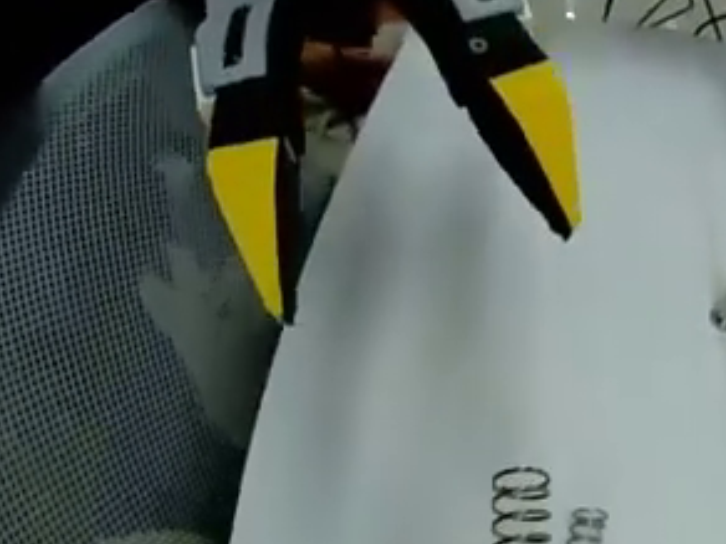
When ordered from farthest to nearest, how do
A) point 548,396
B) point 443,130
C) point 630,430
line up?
point 443,130 > point 548,396 > point 630,430

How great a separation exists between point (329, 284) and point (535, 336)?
0.385 feet

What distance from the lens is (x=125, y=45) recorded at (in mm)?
238

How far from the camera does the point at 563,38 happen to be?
17.20 inches

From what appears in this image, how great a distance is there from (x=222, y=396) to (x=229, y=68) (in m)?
0.19

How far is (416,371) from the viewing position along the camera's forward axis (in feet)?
0.82

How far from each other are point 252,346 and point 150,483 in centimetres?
9.9

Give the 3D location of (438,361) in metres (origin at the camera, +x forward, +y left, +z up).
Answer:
(0.250, -0.036, -0.043)

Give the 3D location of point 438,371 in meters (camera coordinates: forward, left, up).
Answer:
(0.246, -0.036, -0.047)

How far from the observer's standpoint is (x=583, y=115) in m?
0.35

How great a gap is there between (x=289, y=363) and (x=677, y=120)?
32.1 centimetres

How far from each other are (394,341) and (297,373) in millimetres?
52

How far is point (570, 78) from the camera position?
0.39 m

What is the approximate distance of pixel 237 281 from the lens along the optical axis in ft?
0.98

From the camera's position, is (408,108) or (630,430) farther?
(408,108)

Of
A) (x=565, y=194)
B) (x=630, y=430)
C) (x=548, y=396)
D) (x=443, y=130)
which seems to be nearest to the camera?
(x=565, y=194)

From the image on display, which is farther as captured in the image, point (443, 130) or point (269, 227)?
point (443, 130)

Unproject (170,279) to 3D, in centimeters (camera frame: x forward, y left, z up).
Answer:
(26.3, 10.1, 0.0)

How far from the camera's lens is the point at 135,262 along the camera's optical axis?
0.25 metres

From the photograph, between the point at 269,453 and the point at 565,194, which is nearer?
the point at 565,194

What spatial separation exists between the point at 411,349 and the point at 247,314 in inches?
4.02

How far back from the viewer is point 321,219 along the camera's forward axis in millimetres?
334

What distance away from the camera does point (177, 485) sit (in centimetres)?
24.6
